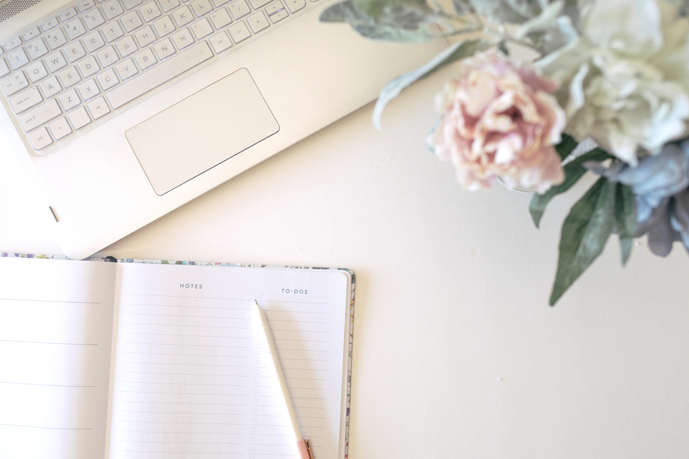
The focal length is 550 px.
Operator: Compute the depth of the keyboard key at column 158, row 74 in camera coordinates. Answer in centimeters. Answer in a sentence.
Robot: The keyboard key at column 158, row 74 has a depth from the camera of 50.5 cm.
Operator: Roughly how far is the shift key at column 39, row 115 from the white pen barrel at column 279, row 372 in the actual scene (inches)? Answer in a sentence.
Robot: Measured in 3D, the distance from the shift key at column 39, row 115 to the white pen barrel at column 279, row 372 is 12.4 in.
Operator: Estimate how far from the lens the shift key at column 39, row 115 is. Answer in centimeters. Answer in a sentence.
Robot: Relative to the camera, the shift key at column 39, row 115 sits at a depth of 49.4 cm.
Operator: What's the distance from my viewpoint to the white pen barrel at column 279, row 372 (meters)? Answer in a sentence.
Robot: The range from the camera to the white pen barrel at column 279, row 372 is 0.485 m.
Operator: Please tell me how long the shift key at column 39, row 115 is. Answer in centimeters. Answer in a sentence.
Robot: Lengthwise, the shift key at column 39, row 115 comes in at around 3.8 cm.
